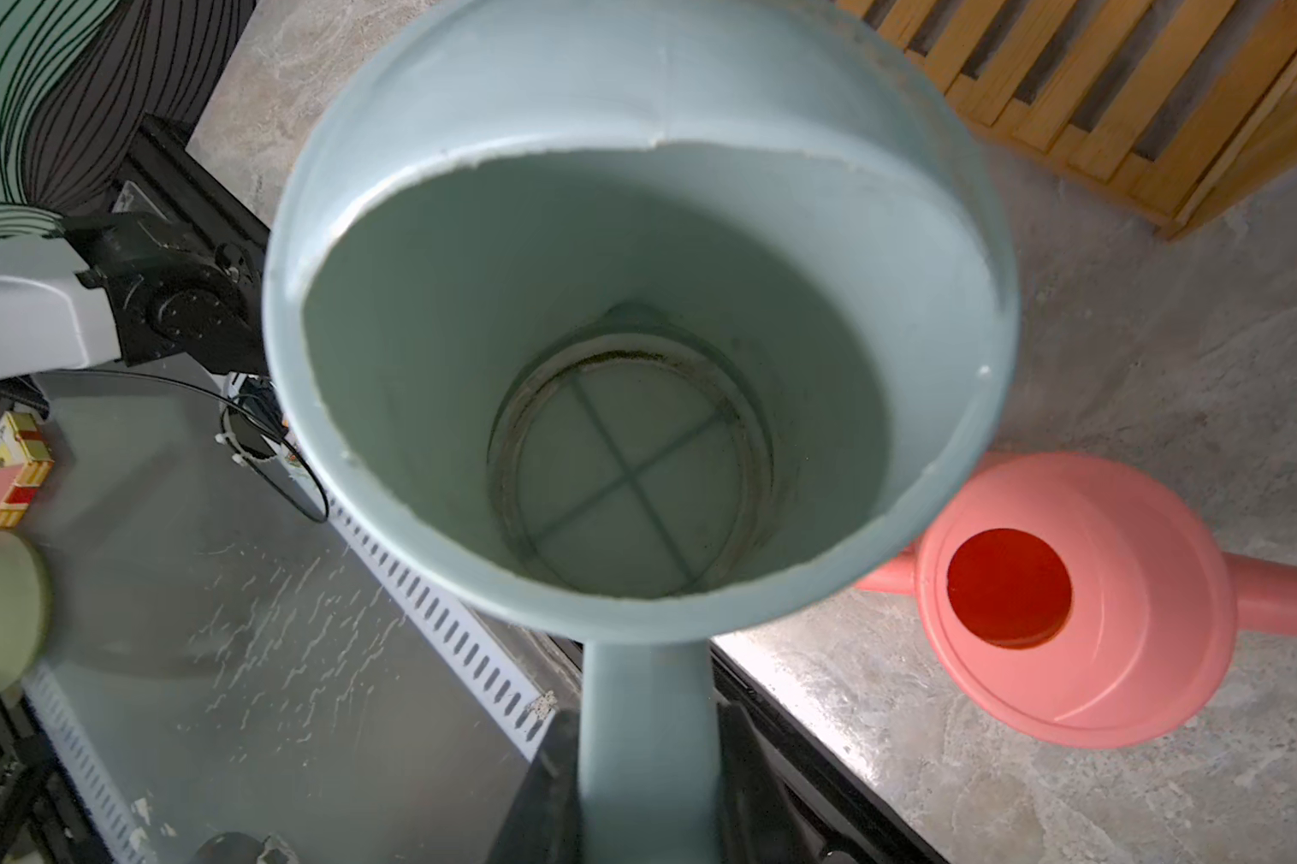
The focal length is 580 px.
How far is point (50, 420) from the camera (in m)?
0.569
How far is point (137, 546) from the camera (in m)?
0.522
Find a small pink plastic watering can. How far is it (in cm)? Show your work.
Position in the image: (1082, 596)
Edge pixels: (1083, 747), (1190, 509)
Apparent size = sqrt((1190 - 1083)^2 + (747 - 509)^2) = 261 px
Real size ≈ 8.3 cm
Depth = focal length * real size / apparent size = 580 * 8.3 / 261 = 18.4 cm
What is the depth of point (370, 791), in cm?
43.0
